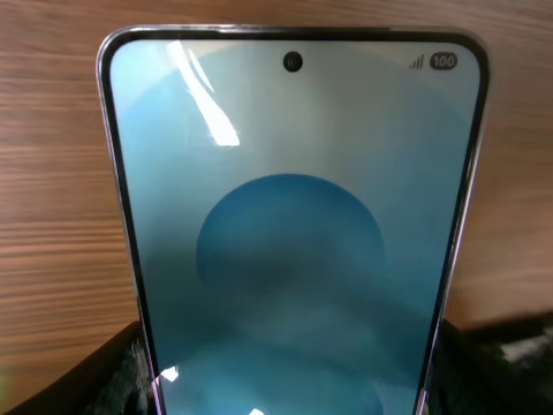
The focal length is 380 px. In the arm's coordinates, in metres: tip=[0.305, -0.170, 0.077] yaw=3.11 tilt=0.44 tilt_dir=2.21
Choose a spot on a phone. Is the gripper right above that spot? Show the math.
Phone: at (294, 140)
Going straight down, the gripper lands at: (285, 340)
Gap right in the image ≈ 0.005 m
Gap up in the image ≈ 0.051 m
Image right, in the arm's axes = (cos(yaw), sin(yaw)) = (cos(3.11), sin(3.11)) = (-1.000, 0.032)
Image up, in the arm's axes = (-sin(yaw), cos(yaw)) = (-0.032, -1.000)
Move = gap right × image right + gap up × image up = 0.005 × (-1.000, 0.032) + 0.051 × (-0.032, -1.000) = (-0.007, -0.051) m
Goal = tip + move = (0.305, -0.170) + (-0.007, -0.051) = (0.298, -0.221) m
Length of the move = √((-0.007)² + (-0.051)²) = 0.051 m
Lined up (within 0.02 m)? 0.051 ≥ 0.02, so no
